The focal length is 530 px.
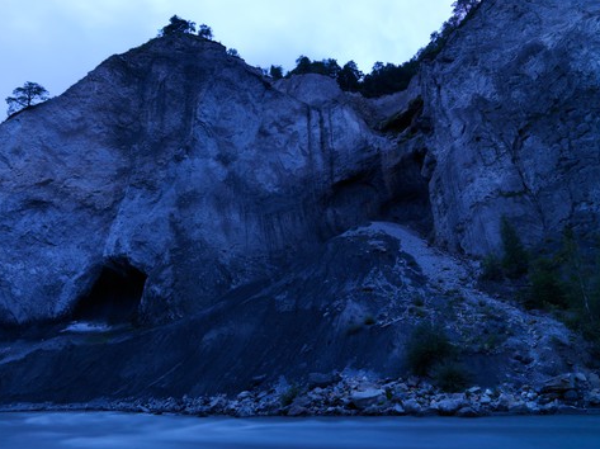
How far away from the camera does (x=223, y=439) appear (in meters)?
11.4

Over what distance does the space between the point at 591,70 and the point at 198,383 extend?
69.3 ft

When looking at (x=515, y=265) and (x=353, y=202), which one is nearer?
(x=515, y=265)

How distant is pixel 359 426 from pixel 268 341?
400 inches

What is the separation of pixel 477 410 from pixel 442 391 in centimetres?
200

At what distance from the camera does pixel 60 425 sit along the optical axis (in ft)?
53.8

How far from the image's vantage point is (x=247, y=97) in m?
36.8

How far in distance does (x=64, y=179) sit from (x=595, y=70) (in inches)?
1222

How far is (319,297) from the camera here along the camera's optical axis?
23.0 m

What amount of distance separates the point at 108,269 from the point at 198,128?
1094cm

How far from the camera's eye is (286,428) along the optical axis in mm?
12642

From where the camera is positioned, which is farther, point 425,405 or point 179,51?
point 179,51

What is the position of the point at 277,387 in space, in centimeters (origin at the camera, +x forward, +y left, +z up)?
(1859, 82, -575)

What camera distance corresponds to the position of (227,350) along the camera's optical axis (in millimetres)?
22609

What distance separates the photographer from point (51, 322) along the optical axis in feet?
105

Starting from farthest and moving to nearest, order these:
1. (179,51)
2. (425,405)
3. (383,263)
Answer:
(179,51), (383,263), (425,405)

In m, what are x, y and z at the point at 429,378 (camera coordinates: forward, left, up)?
(15.92, -3.83, -4.58)

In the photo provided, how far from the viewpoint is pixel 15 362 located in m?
28.5

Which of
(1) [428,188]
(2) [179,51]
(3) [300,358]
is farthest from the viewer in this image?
(2) [179,51]

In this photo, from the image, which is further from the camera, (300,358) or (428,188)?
(428,188)

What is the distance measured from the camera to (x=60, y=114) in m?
36.2

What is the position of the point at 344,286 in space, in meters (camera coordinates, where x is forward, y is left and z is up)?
(22.99, -1.91, -2.66)

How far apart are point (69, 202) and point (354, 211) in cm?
1896
